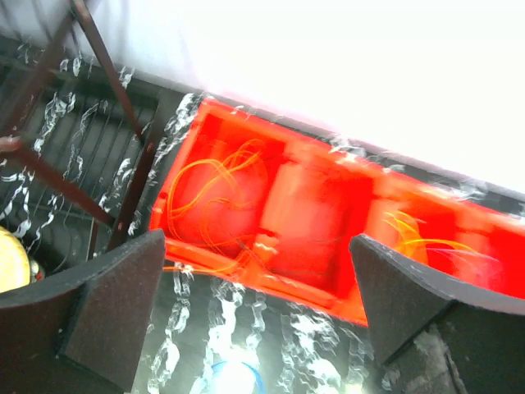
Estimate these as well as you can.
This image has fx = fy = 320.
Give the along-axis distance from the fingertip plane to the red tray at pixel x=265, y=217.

12.8 centimeters.

